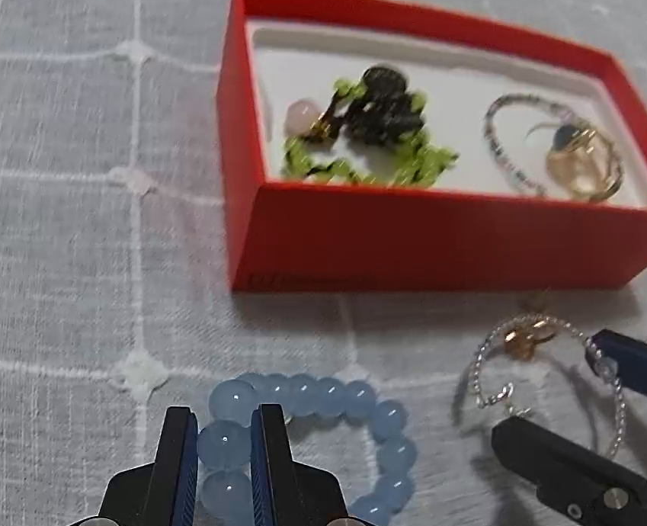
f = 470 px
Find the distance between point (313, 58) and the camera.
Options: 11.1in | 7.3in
7.3in
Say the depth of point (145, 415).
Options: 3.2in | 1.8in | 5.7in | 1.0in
5.7in
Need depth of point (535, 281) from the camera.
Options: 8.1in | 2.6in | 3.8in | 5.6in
8.1in
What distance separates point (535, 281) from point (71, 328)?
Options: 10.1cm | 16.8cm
16.8cm
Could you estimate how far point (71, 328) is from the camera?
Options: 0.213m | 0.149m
0.149m
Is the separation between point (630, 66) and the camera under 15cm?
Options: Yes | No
No
